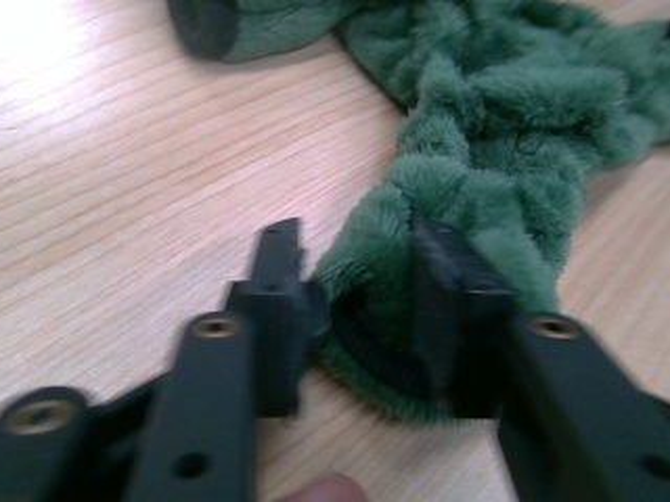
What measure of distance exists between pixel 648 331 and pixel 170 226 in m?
0.142

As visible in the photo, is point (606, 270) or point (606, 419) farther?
point (606, 270)

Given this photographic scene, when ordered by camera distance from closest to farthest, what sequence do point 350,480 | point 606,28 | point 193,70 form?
point 350,480 → point 193,70 → point 606,28

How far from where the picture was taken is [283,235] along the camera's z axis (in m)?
0.095

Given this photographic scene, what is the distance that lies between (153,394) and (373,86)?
0.436 feet

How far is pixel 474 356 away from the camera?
0.249 feet

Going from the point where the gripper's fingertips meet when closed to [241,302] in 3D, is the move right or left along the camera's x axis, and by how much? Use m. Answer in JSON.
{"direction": "left", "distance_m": 0.018}

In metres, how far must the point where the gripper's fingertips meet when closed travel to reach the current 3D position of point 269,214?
0.029

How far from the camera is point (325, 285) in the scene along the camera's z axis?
97 mm

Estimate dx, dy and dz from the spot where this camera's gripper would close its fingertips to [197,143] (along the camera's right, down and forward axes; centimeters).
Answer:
(-4.3, -3.8, 1.4)

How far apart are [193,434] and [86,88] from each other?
11.5 centimetres

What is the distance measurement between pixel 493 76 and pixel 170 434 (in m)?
0.127

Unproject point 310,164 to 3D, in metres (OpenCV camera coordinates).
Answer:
(-0.007, -0.026, 0.137)

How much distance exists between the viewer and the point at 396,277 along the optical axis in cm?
9.8

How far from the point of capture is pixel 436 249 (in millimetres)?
88

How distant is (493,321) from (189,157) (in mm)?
91

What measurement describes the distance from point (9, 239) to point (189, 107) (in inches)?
2.42

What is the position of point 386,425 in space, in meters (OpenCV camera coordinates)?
(0.011, 0.038, 0.099)

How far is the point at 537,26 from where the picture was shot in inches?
7.18

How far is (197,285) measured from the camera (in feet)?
0.351

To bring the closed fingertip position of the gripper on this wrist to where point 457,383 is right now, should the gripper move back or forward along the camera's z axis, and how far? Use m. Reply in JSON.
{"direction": "back", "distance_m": 0.036}

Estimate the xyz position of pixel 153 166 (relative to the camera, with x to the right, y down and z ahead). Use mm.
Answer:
(-49, -23, 120)

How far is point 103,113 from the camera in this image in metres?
0.123

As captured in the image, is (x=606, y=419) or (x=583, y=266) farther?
(x=583, y=266)

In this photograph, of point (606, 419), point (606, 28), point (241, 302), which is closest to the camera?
point (606, 419)

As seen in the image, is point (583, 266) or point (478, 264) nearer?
point (478, 264)

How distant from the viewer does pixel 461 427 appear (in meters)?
0.097
